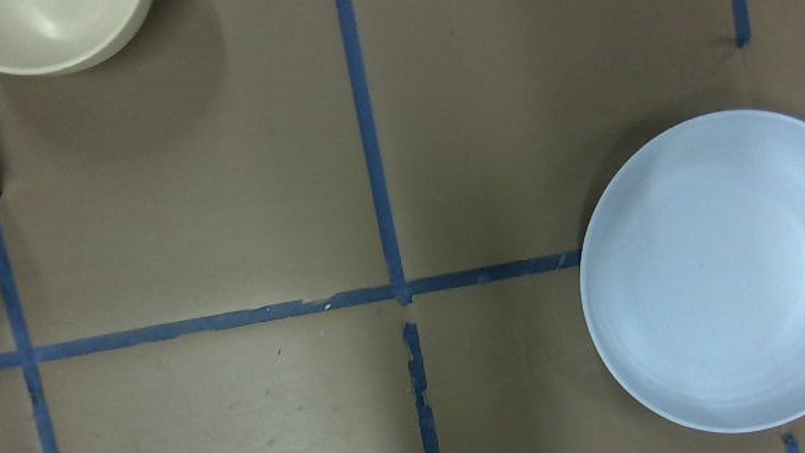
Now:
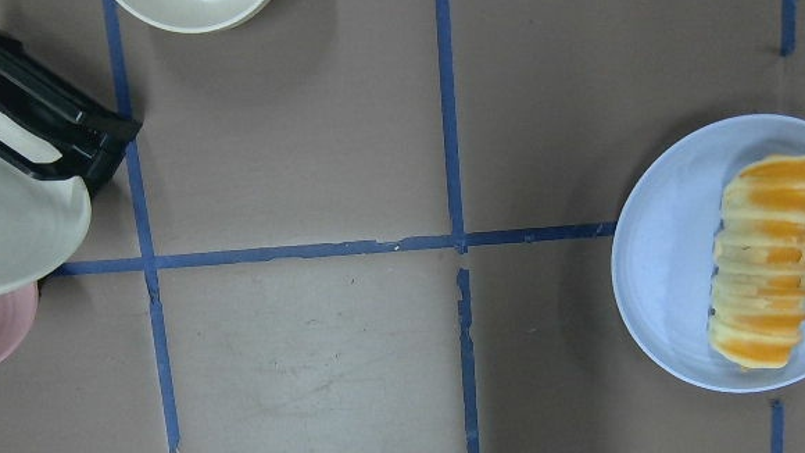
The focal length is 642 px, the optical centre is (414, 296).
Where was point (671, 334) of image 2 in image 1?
[658, 372]
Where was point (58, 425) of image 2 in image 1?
out of view
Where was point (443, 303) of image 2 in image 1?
[390, 366]
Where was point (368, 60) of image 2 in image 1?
[270, 91]
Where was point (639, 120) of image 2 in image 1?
[590, 131]
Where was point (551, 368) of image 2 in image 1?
[526, 428]
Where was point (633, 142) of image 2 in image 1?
[587, 156]
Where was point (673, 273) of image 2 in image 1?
[652, 301]
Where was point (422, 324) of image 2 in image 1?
[368, 394]
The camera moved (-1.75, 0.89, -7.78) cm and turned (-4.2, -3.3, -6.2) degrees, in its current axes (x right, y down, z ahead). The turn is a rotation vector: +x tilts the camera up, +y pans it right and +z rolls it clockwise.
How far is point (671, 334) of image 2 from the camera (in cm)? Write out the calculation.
Match in image 1: (658, 372)
Lens distortion: small
Corrected for the turn = (658, 372) rotated by (4.2, 3.3, 6.2) degrees = (692, 354)
Shift in x = 692 − 671 = 21 px
Pixels from centre = 692 − 414 = 278 px
Depth = (focal length × move right − pixels from centre × move ahead) / shift = (642 × (-1.75) − 278 × (-7.78)) / 21 = (-1123.5 − (-2162.84)) / 21 = 1039.34 / 21 = 49.5 cm
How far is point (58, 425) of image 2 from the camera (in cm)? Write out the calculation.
Match in image 1: out of view, so can't triangulate
Estimated depth ≈ 52.8 cm
